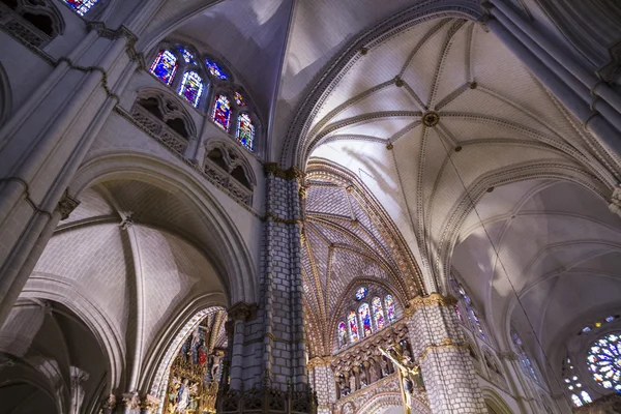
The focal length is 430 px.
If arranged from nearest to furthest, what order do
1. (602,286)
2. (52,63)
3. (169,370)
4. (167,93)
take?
(52,63)
(167,93)
(169,370)
(602,286)

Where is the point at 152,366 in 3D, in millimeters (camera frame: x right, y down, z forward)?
(-3950, 4002, 10703)

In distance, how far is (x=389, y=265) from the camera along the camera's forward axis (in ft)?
55.4

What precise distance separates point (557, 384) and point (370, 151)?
15.4m

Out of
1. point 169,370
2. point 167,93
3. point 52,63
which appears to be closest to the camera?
point 52,63

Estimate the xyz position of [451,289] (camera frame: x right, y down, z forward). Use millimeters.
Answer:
(5636, 3283, 17062)

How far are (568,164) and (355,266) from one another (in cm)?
916

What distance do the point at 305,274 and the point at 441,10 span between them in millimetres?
12110

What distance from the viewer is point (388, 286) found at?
17703 millimetres

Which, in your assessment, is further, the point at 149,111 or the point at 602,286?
the point at 602,286

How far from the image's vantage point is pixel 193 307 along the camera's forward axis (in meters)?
11.1

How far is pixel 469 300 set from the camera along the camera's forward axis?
19.0 meters

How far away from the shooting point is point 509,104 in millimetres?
13336

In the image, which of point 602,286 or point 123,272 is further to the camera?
point 602,286

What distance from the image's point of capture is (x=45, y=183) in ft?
16.5

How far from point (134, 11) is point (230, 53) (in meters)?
4.79

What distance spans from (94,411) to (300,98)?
1025 centimetres

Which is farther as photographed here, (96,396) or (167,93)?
(96,396)

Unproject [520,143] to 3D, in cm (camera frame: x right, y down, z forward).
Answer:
(701, -213, 1430)

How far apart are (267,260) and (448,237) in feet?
34.2

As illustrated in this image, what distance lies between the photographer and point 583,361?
21062 mm

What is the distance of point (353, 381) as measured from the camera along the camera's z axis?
54.4 ft

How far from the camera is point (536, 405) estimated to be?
1648 centimetres
